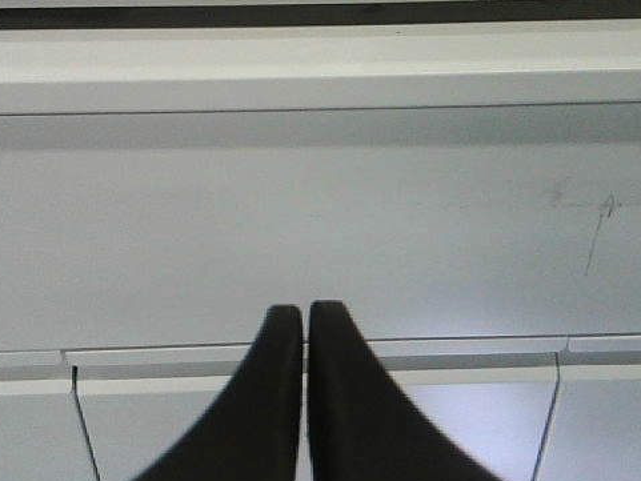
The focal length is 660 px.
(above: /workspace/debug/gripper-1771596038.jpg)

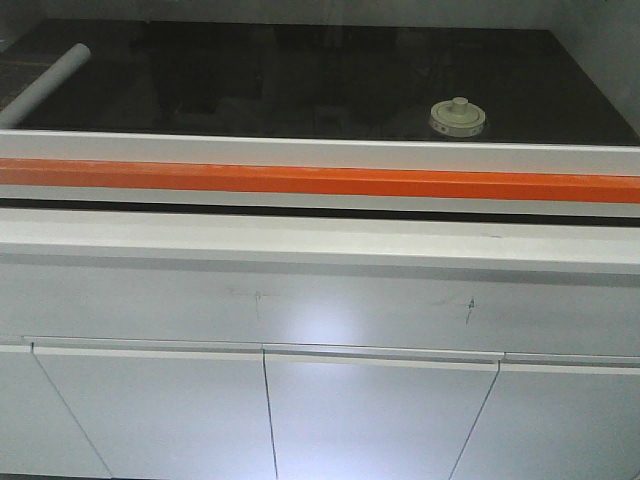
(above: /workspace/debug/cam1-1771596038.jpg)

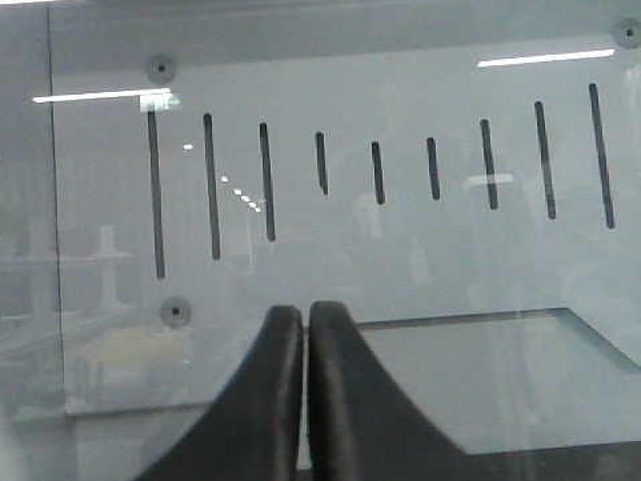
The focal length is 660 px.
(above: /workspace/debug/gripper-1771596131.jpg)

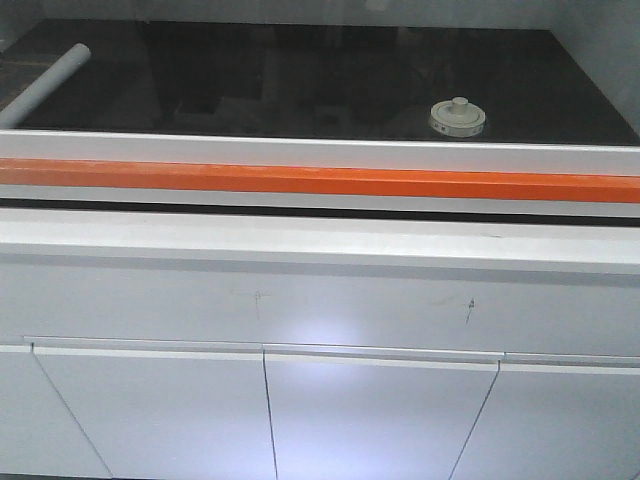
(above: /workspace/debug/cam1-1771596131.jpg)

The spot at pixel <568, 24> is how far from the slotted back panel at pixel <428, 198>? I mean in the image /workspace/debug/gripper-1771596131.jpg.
approximately 34.5 centimetres
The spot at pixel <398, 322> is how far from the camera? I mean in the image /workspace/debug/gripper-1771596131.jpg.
approximately 128.0 centimetres
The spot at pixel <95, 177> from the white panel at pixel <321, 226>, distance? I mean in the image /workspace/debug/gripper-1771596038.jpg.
approximately 14.1 centimetres
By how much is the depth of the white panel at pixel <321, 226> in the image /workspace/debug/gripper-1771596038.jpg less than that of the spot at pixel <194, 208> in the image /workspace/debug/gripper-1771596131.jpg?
56.7 centimetres
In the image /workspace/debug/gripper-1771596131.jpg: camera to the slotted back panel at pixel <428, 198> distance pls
approximately 99.3 centimetres
